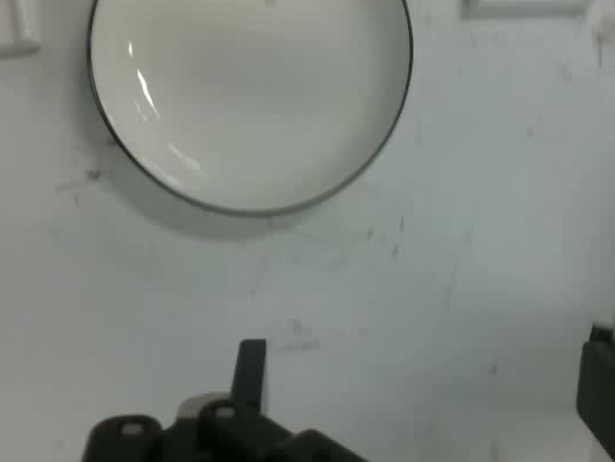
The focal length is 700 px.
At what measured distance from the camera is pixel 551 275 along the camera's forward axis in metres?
0.48

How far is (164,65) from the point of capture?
17.24 inches

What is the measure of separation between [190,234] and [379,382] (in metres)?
0.16

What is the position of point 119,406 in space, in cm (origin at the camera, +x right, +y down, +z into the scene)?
(-12.4, 11.5, 46.3)

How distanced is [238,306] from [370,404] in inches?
4.39

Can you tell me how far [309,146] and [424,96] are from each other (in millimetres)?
85

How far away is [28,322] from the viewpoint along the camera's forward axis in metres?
0.46

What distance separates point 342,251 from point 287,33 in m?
0.14

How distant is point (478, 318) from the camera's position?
0.48 m

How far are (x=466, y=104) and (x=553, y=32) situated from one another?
7.3 centimetres

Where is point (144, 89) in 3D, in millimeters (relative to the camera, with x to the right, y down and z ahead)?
(-101, -88, 436)

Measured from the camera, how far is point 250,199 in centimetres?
44.2

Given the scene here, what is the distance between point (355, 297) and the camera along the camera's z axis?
1.546ft

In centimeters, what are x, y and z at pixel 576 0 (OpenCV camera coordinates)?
(17.1, -14.7, 45.4)

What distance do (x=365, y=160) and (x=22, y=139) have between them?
0.22 m

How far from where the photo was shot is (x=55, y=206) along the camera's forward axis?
45.1 centimetres

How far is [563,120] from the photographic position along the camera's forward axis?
0.47 meters

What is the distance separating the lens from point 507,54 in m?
0.47
